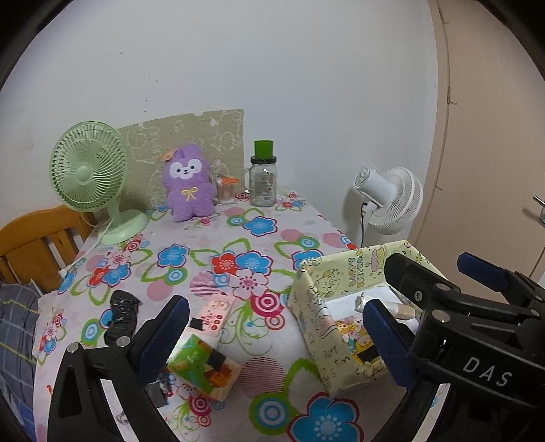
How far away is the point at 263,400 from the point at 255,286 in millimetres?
190

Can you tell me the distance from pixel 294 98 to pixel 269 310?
25.11 inches

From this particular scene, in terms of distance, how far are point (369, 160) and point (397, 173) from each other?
15.4 cm

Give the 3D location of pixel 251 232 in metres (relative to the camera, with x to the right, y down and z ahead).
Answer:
(-0.054, -0.013, 0.486)

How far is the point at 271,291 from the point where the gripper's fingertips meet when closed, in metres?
0.211

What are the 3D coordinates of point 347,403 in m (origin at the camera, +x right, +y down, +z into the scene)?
(0.087, 0.197, 0.179)

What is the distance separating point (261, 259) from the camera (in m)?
0.404

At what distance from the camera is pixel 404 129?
30.61 inches

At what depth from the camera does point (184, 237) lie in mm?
464

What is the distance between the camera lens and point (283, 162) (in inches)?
27.38

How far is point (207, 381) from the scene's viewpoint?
0.177 m

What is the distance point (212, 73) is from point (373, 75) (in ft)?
2.052

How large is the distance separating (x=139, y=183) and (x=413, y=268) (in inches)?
27.72

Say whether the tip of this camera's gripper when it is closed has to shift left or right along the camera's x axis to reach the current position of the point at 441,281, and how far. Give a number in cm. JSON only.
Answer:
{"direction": "right", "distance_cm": 7.7}

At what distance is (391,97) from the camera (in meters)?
0.667

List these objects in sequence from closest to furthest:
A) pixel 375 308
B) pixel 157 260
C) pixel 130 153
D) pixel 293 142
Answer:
pixel 375 308 → pixel 157 260 → pixel 130 153 → pixel 293 142

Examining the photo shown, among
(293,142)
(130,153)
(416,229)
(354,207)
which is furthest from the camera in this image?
(416,229)

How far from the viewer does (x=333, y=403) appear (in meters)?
0.182

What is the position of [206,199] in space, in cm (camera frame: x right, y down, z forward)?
(-18.1, -10.2, 53.6)

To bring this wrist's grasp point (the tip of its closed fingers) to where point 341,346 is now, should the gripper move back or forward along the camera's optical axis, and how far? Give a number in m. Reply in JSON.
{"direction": "forward", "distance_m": 0.026}

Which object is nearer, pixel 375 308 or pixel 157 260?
pixel 375 308

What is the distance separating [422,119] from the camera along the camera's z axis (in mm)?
772

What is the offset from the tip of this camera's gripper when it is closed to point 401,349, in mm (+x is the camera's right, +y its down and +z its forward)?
(51, 11, -66)

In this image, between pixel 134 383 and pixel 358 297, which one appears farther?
pixel 358 297

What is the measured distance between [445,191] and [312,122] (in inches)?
32.83

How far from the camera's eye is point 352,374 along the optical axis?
5.45 inches

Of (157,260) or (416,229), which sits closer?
(157,260)
